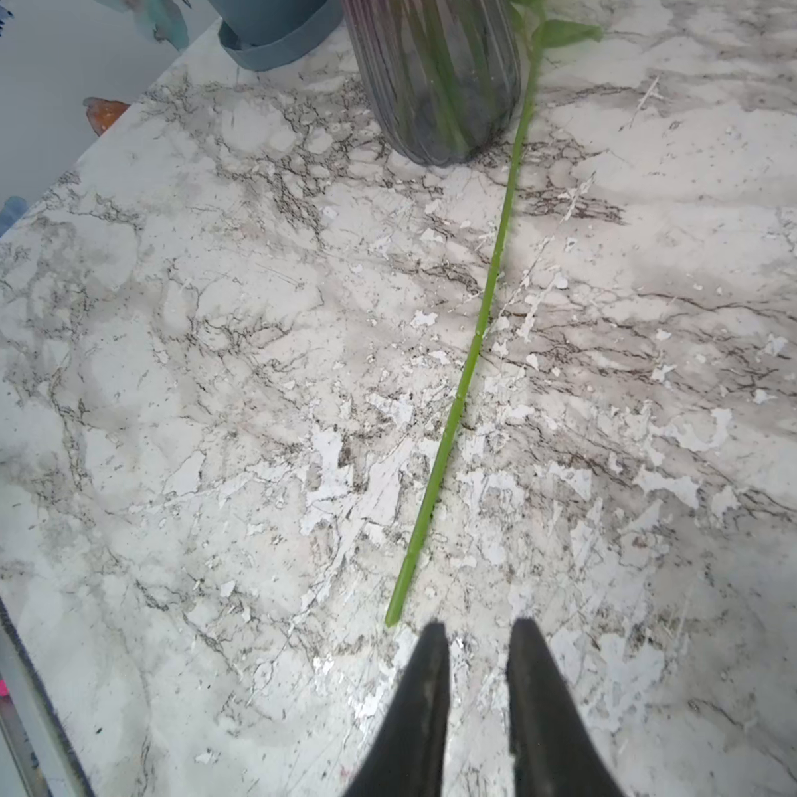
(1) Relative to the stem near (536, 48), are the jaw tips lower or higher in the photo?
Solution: The jaw tips are lower in the photo.
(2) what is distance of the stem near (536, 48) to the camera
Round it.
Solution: It's about 33 cm away.
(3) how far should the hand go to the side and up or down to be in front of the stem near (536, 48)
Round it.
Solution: Adjust 5 cm to the right and 15 cm up.
